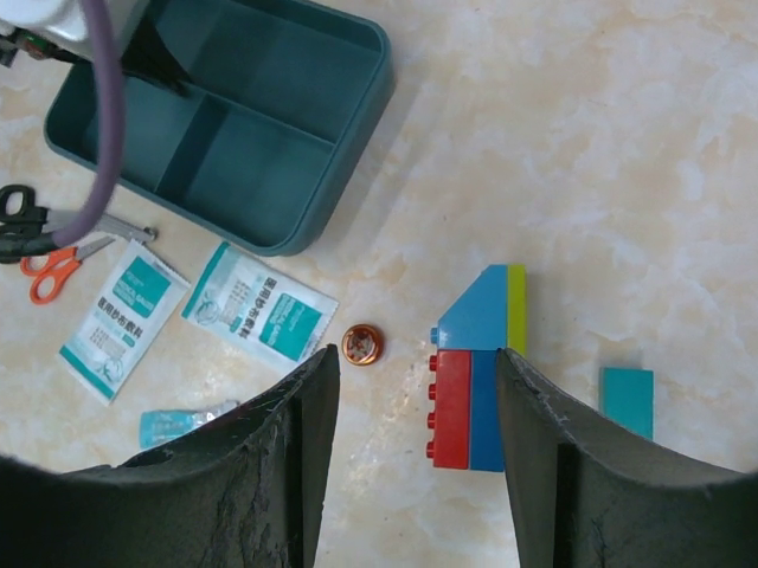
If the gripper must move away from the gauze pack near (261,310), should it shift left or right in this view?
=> Right.
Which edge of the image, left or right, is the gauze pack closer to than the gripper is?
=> Left.
